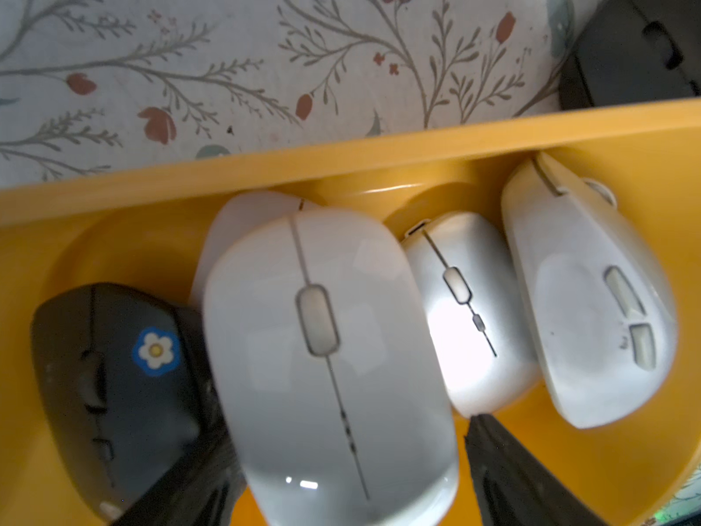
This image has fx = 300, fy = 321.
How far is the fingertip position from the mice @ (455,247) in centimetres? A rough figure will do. approx. 7 cm
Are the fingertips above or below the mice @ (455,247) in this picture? below
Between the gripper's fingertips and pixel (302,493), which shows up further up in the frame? the gripper's fingertips
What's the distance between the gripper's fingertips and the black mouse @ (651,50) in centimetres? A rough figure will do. approx. 16 cm
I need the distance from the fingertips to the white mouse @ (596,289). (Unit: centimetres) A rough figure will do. approx. 8 cm
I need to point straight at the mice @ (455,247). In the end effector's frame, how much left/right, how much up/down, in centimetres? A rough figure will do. 4 cm right and 4 cm up
